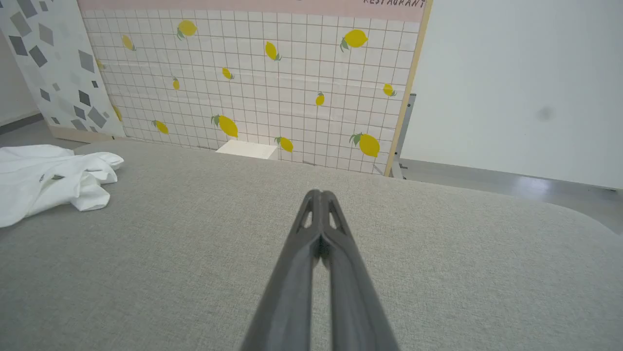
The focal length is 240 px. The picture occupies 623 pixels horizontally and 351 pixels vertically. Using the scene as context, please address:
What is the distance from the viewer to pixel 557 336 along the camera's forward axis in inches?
8.61

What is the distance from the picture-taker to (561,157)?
97.0 cm

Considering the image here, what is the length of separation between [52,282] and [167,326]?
0.14 m

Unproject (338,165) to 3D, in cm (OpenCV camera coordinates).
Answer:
(11.2, -3.4, 99.8)

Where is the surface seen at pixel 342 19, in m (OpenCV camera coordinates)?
(0.097, -0.482, 0.739)

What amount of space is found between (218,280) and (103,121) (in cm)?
136.0

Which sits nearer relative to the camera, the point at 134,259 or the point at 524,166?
the point at 134,259

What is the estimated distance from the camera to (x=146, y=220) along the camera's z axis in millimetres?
307

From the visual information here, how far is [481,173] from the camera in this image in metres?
1.08

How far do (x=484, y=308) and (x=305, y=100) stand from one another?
79.9 centimetres

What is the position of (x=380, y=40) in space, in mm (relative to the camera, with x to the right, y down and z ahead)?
(216, -418, 744)

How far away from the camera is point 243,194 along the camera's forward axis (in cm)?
36.3

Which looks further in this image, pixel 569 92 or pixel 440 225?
pixel 569 92

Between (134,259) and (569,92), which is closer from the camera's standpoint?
(134,259)

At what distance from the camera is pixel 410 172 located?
3.795 ft

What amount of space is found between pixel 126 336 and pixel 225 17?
91.6 cm

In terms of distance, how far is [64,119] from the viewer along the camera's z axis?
1.21m

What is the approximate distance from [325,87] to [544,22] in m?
0.77

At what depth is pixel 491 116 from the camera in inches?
37.51

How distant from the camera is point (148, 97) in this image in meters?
1.03

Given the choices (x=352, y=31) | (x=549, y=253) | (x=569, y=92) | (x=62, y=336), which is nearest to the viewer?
(x=62, y=336)

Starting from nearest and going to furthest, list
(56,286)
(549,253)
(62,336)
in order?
(62,336), (56,286), (549,253)

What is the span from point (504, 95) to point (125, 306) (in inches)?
48.18
